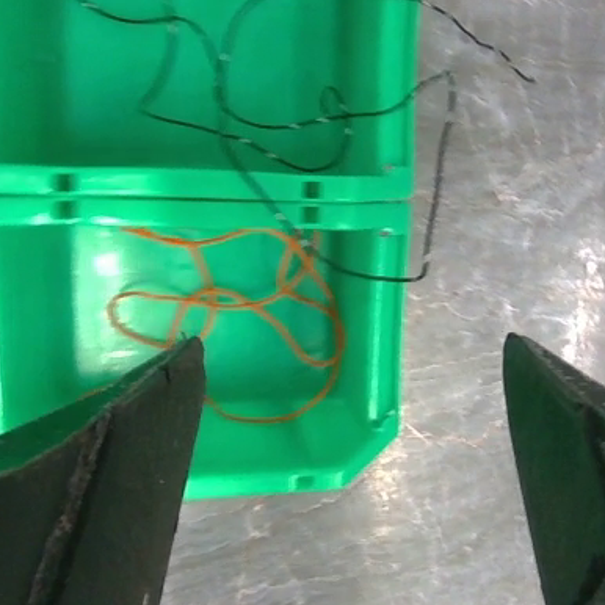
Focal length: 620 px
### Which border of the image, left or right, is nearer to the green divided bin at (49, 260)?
left

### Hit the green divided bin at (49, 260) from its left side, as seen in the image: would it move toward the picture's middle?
yes

